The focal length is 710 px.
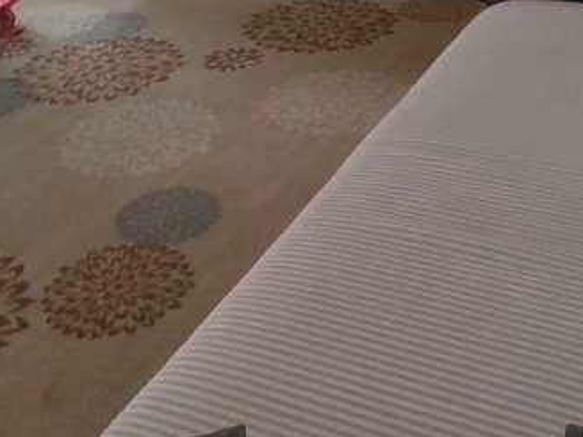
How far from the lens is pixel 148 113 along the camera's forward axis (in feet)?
7.151

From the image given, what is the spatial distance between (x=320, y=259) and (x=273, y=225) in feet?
2.866

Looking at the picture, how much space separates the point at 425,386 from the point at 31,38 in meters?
2.582

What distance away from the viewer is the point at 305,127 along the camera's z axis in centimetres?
202.3

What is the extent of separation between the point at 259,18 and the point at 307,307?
7.429 ft

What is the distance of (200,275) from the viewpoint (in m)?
1.505

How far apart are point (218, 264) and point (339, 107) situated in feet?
2.538

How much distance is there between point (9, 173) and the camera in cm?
194.6

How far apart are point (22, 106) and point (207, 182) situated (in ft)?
2.690

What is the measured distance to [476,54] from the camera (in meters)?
1.186

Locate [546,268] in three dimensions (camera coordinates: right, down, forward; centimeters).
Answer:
(26.6, 5.1, 70.6)

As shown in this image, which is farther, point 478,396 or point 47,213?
point 47,213

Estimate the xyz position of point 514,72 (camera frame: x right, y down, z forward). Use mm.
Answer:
(357, -233, 1112)

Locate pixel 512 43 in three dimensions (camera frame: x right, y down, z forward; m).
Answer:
(0.385, -0.303, 1.213)

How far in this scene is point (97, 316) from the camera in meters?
1.428

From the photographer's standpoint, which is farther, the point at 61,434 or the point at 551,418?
the point at 61,434

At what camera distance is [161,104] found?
7.285ft

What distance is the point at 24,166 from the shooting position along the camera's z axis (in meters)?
1.967

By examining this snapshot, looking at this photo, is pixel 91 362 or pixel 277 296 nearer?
pixel 277 296

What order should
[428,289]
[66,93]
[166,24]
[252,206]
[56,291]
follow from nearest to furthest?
[428,289] < [56,291] < [252,206] < [66,93] < [166,24]

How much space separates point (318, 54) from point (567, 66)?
142.0cm

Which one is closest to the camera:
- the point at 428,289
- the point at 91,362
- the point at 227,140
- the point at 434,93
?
the point at 428,289

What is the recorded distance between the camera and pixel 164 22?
9.284ft
